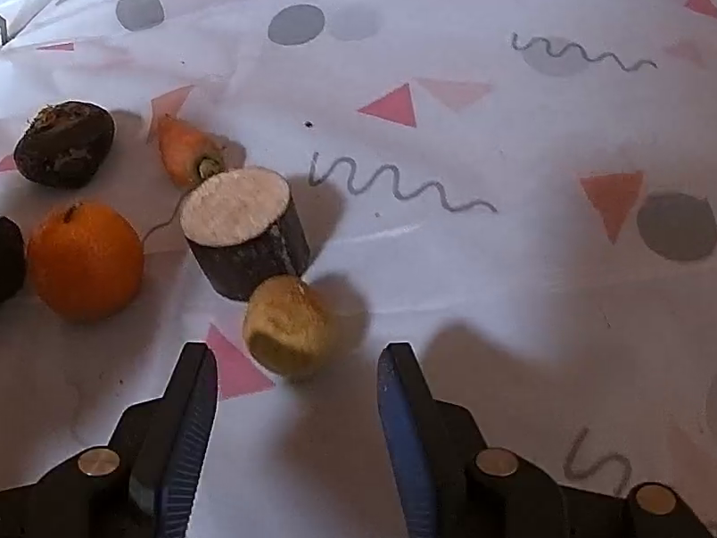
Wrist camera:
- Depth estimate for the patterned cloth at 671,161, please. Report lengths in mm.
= 164
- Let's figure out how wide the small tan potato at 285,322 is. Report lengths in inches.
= 1.0
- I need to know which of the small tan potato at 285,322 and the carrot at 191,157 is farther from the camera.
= carrot
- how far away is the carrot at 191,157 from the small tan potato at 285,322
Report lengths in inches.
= 3.4
